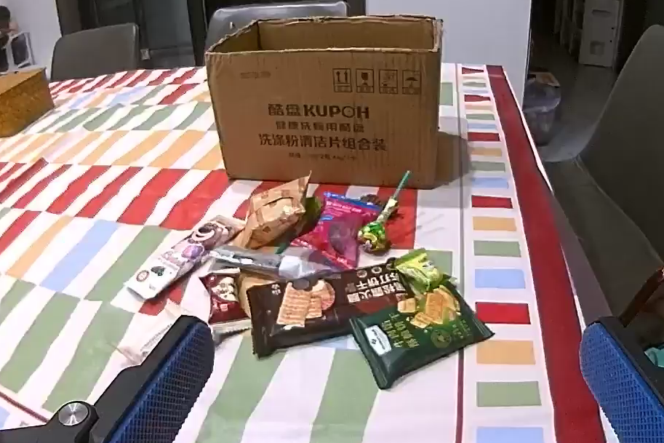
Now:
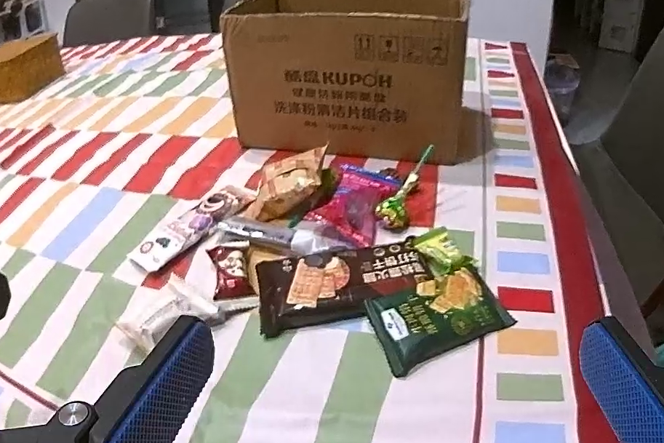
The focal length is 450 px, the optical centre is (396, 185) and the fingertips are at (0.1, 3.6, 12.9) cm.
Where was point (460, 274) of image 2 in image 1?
[439, 292]
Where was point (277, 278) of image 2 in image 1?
[267, 302]
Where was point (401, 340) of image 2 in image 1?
[385, 355]
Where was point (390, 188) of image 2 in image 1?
[371, 214]
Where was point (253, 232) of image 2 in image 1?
[243, 259]
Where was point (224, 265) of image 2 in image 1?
[217, 291]
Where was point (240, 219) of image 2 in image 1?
[230, 247]
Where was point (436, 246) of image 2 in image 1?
[415, 266]
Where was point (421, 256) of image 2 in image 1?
[401, 276]
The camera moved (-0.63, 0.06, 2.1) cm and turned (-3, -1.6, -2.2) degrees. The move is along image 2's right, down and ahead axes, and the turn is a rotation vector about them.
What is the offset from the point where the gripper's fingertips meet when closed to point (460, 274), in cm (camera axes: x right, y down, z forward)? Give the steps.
Same point in image 1: (439, 292)
Lens distortion: too large to triangulate
Depth by eye ~ 29.8 cm
Right of the camera = (x - centre x) * depth / focal length = (460 - 396) * 29.8 / 450 = 4.2 cm
Down from the camera = (y - centre y) * depth / focal length = (274 - 185) * 29.8 / 450 = 5.9 cm
From the fingertips = (right, down, depth) - fingertips = (4.2, 5.9, 29.8) - (0.1, 3.6, 12.9) = (4.1, 2.3, 16.9) cm
Between the fingers? no
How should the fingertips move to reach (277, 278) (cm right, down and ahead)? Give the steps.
Same point in image 1: (267, 302)
Lens distortion: small
Without the rotation = (267, 302) rotated by (3, 1.6, 2.2) degrees = (278, 272)
Parallax in y = 272 - 278 = -6 px, too small to triangulate
Depth by eye ~ 29.7 cm
Right of the camera ~ -8.2 cm
Down from the camera ~ 6.4 cm
From the fingertips = (right, down, depth) - fingertips = (-8.2, 6.4, 29.7) - (0.1, 3.6, 12.9) = (-8.3, 2.8, 16.8) cm
Between the fingers? no
